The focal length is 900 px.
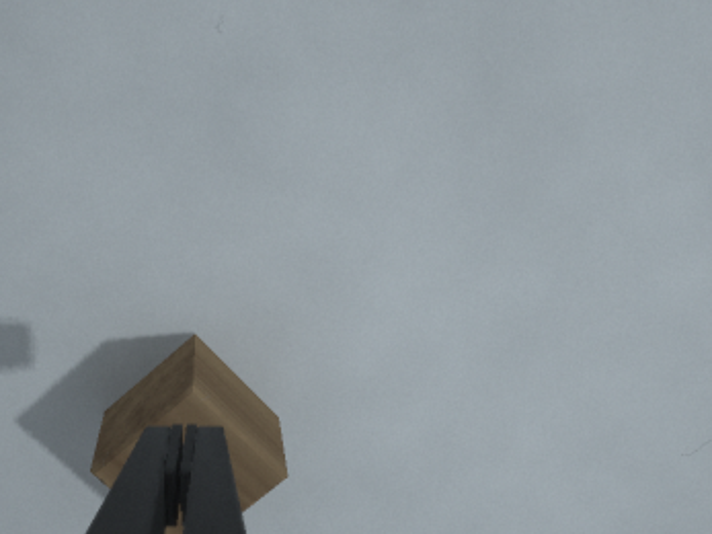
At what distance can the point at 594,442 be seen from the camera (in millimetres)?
218

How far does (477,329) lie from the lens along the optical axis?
204 millimetres

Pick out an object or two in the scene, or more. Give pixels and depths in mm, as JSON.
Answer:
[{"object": "block", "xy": [204, 401], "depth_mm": 169}]

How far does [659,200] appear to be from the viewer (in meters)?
0.201

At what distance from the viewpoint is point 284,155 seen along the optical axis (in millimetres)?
186

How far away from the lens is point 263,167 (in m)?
0.186

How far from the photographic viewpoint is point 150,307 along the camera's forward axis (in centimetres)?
19.1
